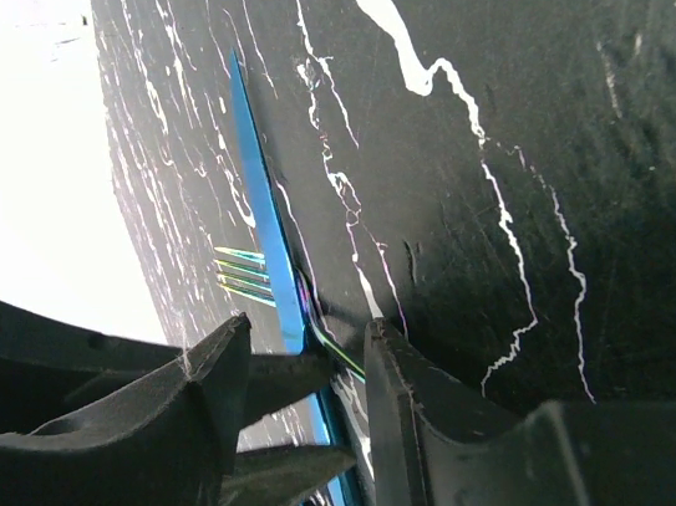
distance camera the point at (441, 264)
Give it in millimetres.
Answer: roughly 116 mm
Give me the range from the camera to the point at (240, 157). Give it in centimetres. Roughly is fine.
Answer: roughly 22 cm
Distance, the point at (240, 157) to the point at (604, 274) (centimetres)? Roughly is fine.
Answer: roughly 17 cm
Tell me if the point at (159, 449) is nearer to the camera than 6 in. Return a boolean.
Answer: true
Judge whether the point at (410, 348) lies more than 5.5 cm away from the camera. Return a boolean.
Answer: true
